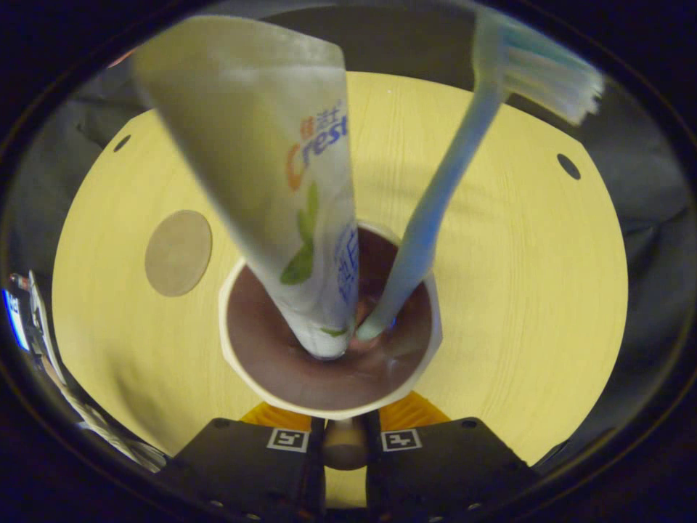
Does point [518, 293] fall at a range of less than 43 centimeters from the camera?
yes
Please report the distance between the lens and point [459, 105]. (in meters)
0.232 meters
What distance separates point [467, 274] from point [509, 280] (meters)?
0.047 meters
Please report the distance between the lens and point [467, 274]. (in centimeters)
18.1 centimeters
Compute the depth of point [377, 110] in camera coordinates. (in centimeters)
22.6 centimeters
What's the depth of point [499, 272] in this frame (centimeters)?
18.1 centimeters
